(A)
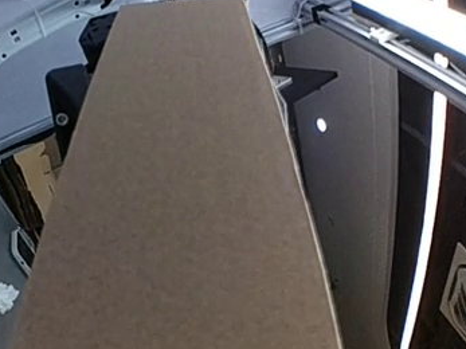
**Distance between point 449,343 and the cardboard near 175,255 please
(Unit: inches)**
178.0 inches

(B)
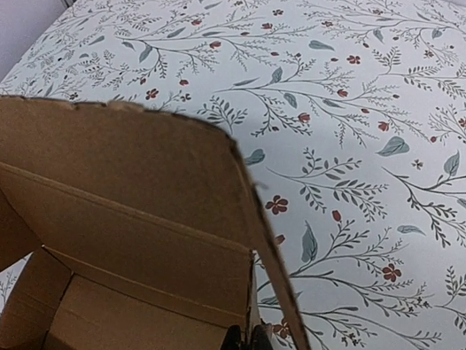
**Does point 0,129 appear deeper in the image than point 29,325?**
No

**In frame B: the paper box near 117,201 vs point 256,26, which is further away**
Point 256,26

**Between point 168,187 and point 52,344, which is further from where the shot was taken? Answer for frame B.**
Point 52,344

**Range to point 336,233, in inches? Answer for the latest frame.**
8.6 inches

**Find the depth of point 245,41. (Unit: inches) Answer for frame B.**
14.0 inches

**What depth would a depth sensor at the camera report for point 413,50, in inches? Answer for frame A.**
25.5 inches

